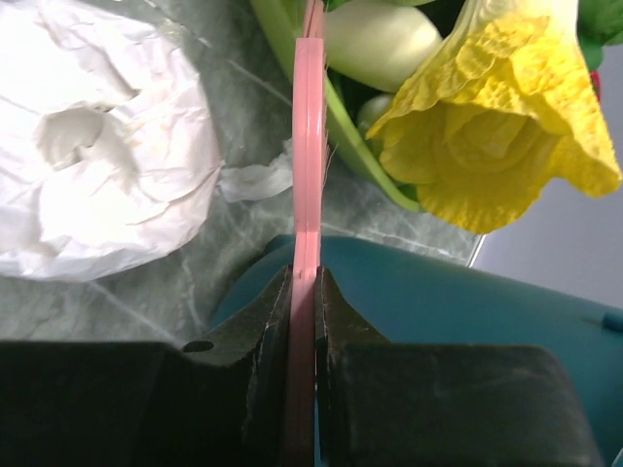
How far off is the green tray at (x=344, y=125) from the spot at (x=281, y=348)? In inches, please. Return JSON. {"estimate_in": 7.7}
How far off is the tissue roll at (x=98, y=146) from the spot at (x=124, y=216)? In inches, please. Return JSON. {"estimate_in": 1.3}
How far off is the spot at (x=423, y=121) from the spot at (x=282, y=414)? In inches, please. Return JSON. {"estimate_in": 9.4}
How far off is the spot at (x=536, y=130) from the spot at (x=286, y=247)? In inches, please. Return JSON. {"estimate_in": 7.2}
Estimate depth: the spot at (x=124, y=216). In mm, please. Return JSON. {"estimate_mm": 138}
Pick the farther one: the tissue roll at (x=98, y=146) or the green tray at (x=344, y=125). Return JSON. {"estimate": "green tray"}
